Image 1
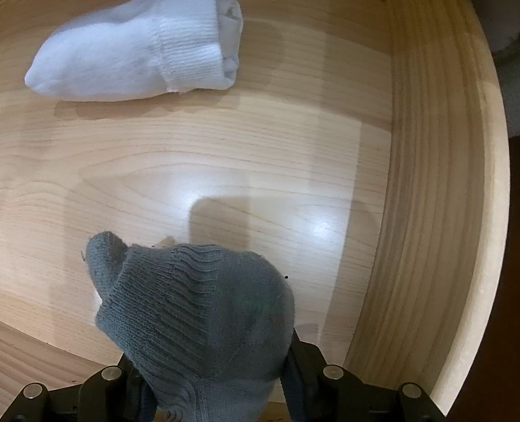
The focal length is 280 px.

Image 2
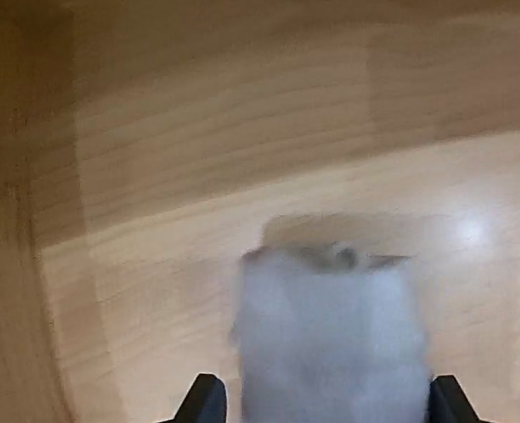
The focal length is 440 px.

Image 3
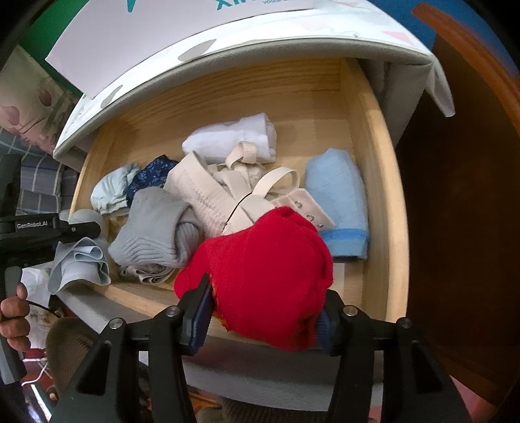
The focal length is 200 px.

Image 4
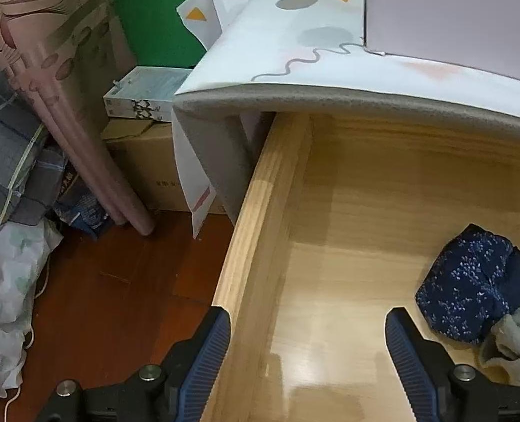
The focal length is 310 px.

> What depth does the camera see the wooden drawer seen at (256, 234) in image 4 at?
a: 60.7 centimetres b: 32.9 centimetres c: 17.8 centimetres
c
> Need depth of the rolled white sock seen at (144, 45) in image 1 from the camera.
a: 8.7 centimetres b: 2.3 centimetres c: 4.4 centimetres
a
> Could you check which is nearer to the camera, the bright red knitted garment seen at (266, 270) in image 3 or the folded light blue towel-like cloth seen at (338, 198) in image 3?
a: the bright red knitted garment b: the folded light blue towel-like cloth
a
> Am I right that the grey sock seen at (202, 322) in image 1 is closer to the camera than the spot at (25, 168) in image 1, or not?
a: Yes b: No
a
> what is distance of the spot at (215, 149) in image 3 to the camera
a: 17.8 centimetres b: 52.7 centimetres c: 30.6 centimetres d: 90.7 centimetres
a
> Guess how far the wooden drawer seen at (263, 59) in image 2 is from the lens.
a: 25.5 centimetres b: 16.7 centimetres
b
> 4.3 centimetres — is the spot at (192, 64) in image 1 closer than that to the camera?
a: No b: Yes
a
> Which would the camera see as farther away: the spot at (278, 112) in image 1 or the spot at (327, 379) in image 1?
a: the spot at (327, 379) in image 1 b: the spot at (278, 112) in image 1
b
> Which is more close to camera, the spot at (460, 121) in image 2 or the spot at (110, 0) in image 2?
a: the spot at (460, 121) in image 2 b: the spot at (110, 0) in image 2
a
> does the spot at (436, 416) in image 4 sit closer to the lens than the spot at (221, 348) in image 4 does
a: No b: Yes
b
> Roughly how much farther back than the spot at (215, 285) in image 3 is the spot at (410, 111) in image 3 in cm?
2.1 centimetres.
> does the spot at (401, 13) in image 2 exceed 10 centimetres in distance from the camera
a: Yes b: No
a
